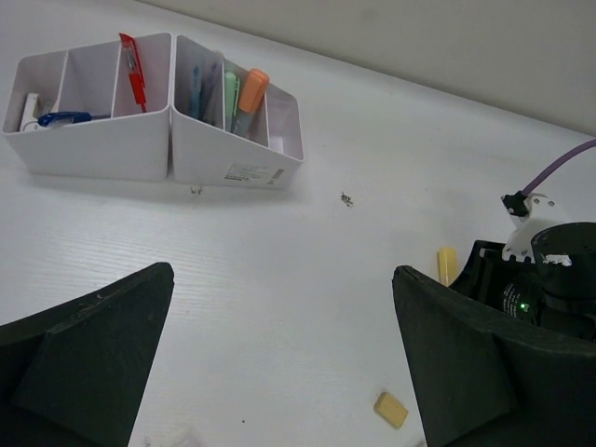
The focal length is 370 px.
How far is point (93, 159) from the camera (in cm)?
36.8
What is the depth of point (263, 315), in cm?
40.4
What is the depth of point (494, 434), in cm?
7.6
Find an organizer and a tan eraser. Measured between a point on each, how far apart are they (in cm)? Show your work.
Organizer: pixel (86, 78), depth ≈ 37.3 cm
Tan eraser: pixel (387, 407), depth ≈ 39.6 cm
Difference across the image ≈ 47.4 cm
Depth difference = 39.6 - 37.3 = 2.3 cm
Distance = √(difference across the image² + depth difference²) = √(47.4² + 2.3²) = 47.5 cm
